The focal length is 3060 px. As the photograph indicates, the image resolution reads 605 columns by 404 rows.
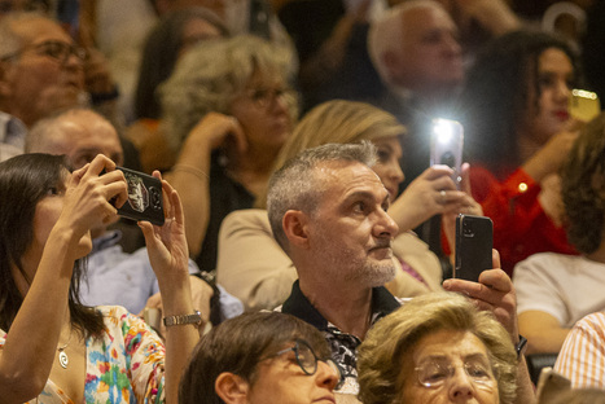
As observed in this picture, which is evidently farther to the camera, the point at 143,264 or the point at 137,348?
the point at 143,264

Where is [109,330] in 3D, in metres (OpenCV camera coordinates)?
(-0.39, 0.26, 6.25)

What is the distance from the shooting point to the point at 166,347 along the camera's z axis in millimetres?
6017

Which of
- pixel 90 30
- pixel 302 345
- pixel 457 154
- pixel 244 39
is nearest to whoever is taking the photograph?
pixel 302 345

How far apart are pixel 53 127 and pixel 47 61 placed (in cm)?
115

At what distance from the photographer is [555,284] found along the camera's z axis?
298 inches

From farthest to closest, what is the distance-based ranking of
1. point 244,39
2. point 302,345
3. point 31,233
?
point 244,39, point 31,233, point 302,345

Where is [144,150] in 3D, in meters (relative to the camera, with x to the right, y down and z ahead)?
(-0.46, -0.15, 9.00)

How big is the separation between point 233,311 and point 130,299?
34 centimetres

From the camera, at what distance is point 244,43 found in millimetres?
8894

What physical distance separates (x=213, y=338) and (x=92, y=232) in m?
2.43

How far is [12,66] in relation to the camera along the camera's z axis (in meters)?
8.80

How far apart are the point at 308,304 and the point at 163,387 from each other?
0.58 meters

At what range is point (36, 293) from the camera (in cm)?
554

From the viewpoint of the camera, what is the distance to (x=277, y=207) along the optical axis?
22.1 feet

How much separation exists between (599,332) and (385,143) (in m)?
1.85

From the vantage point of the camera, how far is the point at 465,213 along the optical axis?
23.4ft

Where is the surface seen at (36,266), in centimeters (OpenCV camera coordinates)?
(-53, 13, 611)

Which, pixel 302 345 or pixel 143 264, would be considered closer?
pixel 302 345

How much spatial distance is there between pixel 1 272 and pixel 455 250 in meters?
0.92

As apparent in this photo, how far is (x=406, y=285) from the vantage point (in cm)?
752

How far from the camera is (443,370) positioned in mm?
5314

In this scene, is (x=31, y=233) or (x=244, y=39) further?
(x=244, y=39)
